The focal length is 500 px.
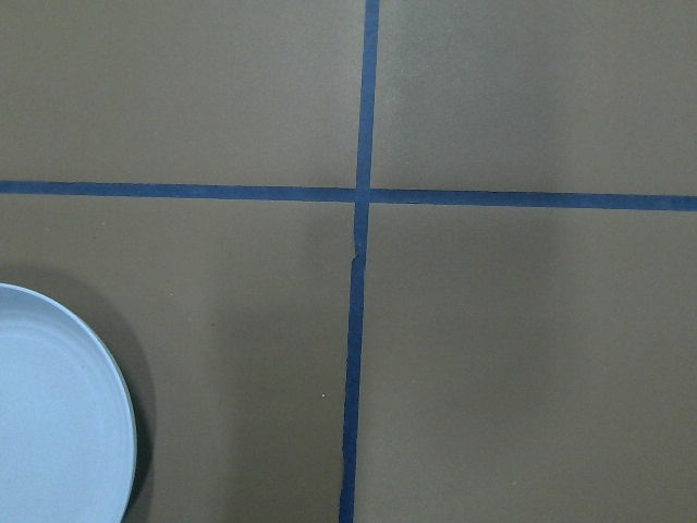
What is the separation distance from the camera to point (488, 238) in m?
0.35

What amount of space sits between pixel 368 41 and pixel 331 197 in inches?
4.62

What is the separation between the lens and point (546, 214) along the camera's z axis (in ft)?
1.13

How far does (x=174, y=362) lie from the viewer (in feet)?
1.19

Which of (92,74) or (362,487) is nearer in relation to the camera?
(362,487)

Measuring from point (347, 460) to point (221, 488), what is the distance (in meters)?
0.09

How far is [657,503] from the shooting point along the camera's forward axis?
32.3cm

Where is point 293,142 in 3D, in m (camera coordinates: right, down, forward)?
(-0.041, -0.086, 0.367)

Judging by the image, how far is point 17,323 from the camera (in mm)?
372

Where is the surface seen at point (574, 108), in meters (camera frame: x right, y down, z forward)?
(0.155, -0.105, 0.348)

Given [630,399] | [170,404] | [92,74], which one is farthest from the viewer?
[92,74]

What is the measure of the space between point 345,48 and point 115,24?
7.14 inches

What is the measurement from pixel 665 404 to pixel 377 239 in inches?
8.58

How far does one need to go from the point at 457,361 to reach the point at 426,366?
0.02 meters

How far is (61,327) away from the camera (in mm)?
362

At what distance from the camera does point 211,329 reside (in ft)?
1.19

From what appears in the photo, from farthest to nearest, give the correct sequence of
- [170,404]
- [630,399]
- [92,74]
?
[92,74], [170,404], [630,399]

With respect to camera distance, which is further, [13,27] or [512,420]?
[13,27]

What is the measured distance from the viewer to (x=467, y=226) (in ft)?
1.15

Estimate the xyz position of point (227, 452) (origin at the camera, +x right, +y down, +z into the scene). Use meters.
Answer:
(-0.086, 0.136, 0.354)

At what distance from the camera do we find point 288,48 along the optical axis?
372 mm

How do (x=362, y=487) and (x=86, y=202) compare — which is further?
(x=86, y=202)

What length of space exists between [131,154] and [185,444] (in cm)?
21.7
